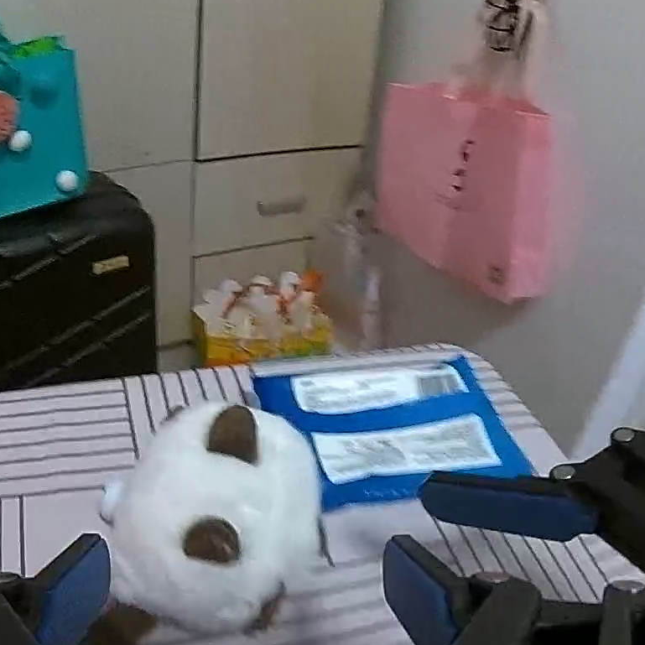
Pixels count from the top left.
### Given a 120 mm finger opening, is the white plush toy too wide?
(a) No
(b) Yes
(a) No

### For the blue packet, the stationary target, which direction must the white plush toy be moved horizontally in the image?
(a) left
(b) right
(b) right

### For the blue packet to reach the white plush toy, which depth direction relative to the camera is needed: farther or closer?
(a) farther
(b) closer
(b) closer

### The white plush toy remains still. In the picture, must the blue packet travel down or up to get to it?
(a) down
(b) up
(a) down

